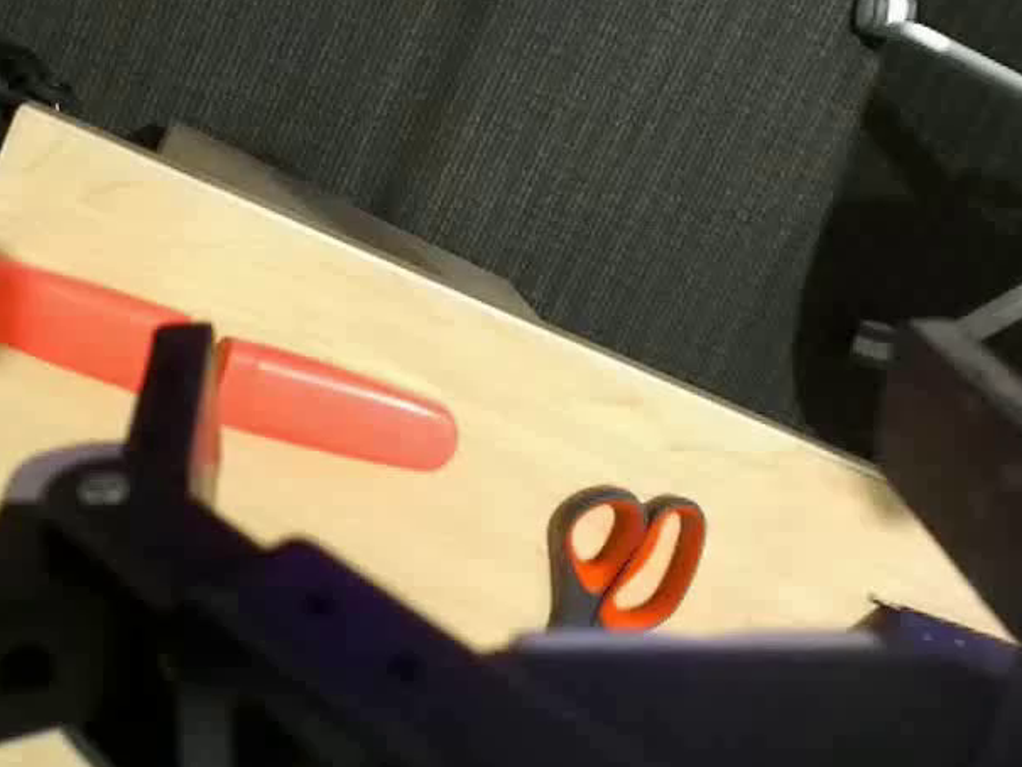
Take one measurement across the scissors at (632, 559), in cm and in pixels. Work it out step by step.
True size ≈ 7.6 cm
Edge pixels: (549, 559), (700, 559)
Size in the image = 700 - 549 = 151 px
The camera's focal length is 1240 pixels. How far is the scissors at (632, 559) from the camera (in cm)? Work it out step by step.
Distance = focal length × true size / size in the image = 1240 × 7.6 / 151 = 62.4 cm
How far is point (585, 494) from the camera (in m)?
0.606
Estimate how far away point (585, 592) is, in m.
0.616
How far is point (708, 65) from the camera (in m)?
1.367
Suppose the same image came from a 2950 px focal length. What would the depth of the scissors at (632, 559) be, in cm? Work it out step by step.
Distance = focal length × true size / size in the image = 2950 × 7.6 / 151 = 148.5 cm
